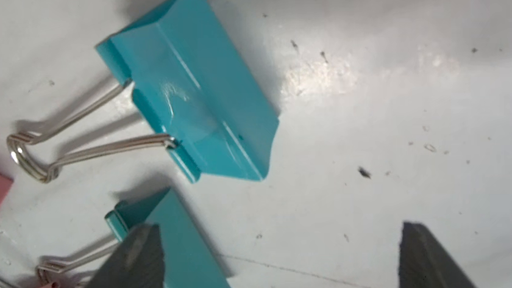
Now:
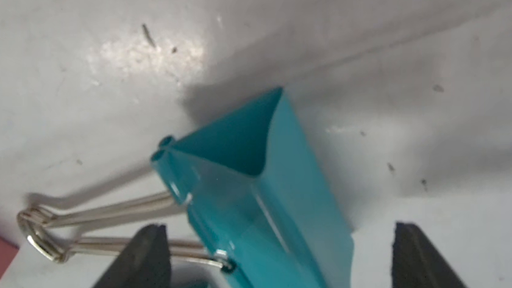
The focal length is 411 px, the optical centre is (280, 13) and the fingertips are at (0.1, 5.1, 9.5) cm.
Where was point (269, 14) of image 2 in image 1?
out of view
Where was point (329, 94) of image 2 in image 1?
out of view
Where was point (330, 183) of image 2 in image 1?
[249, 66]
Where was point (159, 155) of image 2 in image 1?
[103, 47]
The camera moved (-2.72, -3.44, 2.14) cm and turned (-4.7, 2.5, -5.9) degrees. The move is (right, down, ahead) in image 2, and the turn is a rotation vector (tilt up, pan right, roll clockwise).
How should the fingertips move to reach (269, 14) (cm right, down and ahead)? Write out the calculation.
Same point in image 1: out of view, so can't triangulate
Depth by eye ≈ 8.2 cm
Right of the camera = (x − centre x) × depth / focal length = (269 − 280) × 8.2 / 411 = -0.2 cm
Down from the camera = (y − centre y) × depth / focal length = (14 − 13) × 8.2 / 411 = 0.0 cm
Offset = (right, down, depth) − fingertips = (-0.2, 0.0, 8.2) − (0.1, 5.1, 9.5) = (-0.3, -5.1, -1.3) cm
Between the fingers? no
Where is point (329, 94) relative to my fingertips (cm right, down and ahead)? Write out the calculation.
Same point in image 1: out of view, so can't triangulate
Depth by eye ≈ 8.8 cm
Right of the camera = (x − centre x) × depth / focal length = (329 − 280) × 8.8 / 411 = 1.0 cm
Down from the camera = (y − centre y) × depth / focal length = (94 − 13) × 8.8 / 411 = 1.7 cm
Offset = (right, down, depth) − fingertips = (1.0, 1.7, 8.8) − (0.1, 5.1, 9.5) = (0.9, -3.4, -0.7) cm
Between the fingers? no
